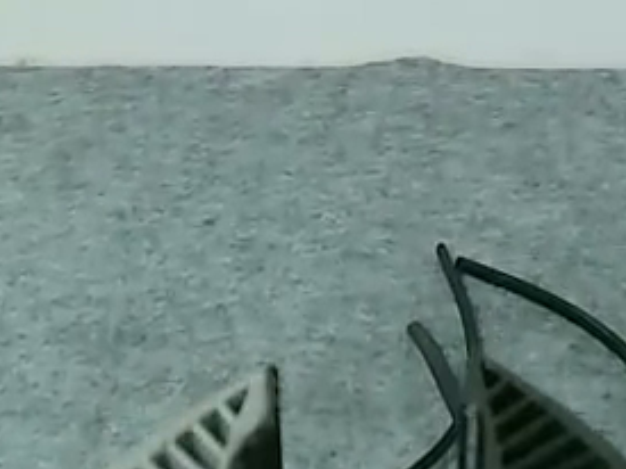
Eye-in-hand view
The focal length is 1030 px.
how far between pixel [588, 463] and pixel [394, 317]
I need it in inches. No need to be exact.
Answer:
9 in
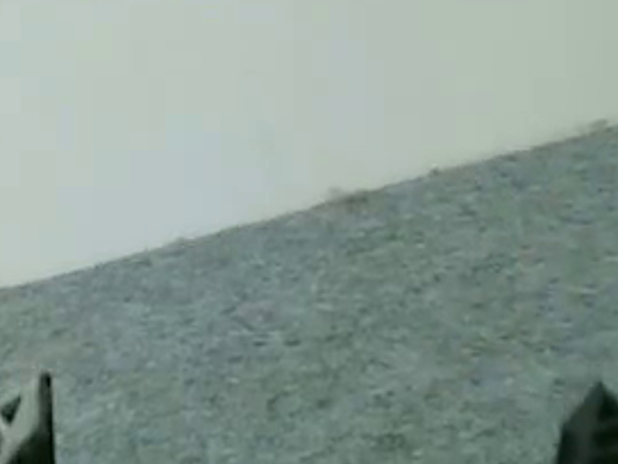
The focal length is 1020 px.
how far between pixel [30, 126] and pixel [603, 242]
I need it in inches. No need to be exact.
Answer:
10 in
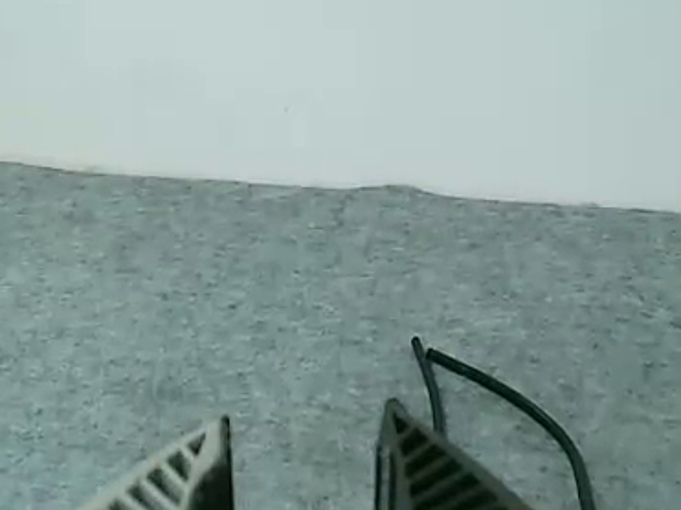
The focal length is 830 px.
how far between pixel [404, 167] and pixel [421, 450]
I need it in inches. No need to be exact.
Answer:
14 in
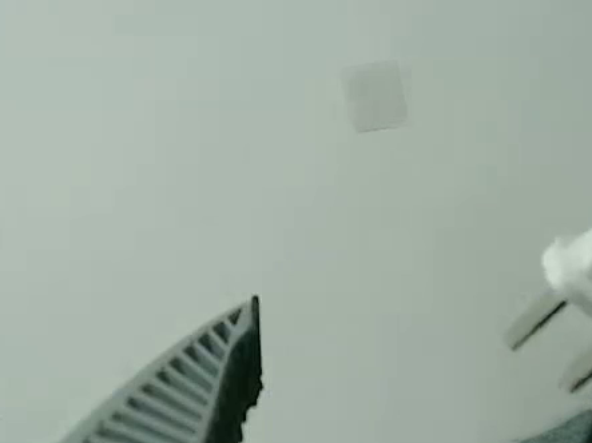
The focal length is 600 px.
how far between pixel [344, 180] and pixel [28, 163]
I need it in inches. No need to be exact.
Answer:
10 in
